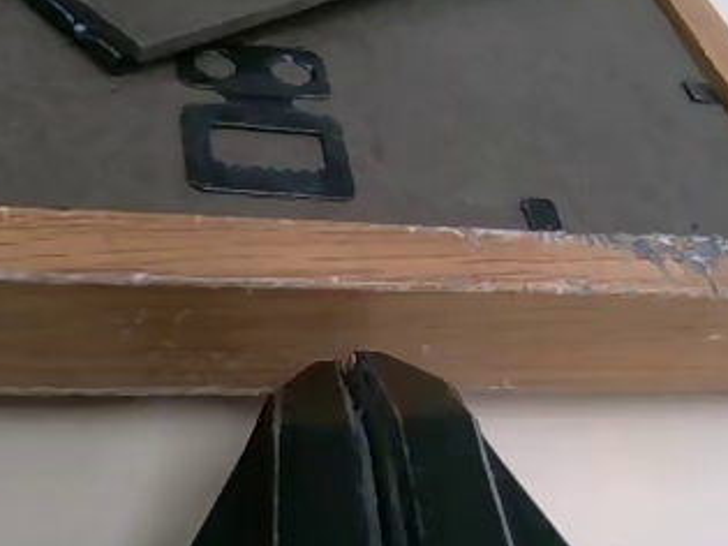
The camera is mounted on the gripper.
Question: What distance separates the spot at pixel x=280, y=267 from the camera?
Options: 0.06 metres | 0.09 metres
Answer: 0.09 metres

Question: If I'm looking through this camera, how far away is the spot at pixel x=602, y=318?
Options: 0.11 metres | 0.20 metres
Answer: 0.11 metres

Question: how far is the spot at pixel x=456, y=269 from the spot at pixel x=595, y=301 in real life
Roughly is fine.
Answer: 0.02 metres

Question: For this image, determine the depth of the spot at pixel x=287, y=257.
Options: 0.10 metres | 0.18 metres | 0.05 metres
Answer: 0.10 metres

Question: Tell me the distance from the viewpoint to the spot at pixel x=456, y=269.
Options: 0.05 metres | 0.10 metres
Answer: 0.10 metres

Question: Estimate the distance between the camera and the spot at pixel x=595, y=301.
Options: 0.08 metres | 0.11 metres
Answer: 0.11 metres

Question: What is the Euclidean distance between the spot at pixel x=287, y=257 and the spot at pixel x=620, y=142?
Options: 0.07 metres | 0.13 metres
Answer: 0.07 metres

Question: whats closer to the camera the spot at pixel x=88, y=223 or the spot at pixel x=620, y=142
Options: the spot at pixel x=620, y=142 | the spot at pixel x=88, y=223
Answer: the spot at pixel x=88, y=223

